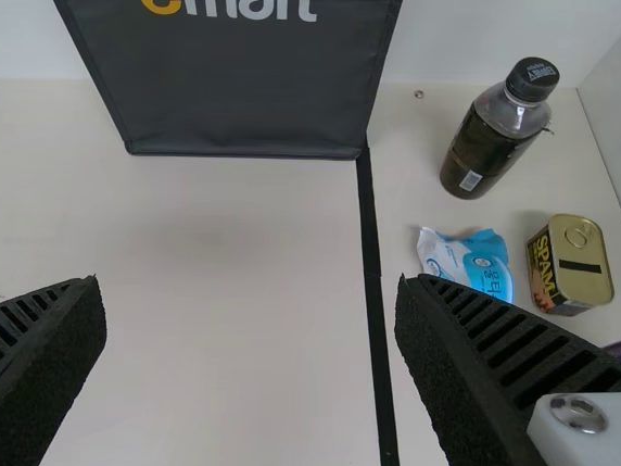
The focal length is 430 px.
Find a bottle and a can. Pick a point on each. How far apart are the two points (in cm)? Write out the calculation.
Bottle: at (492, 142), depth ≈ 43.9 cm
Can: at (572, 266), depth ≈ 44.2 cm
Difference in the image plane ≈ 15.5 cm
Depth difference = 44.2 - 43.9 = 0.3 cm
Straight-line distance = √(difference in the image plane² + depth difference²) = √(15.5² + 0.3²) = 15.5 cm
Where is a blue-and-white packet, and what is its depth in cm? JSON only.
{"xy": [476, 262], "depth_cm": 42.8}
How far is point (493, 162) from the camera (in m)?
0.458
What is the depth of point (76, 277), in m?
0.471
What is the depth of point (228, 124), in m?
0.499
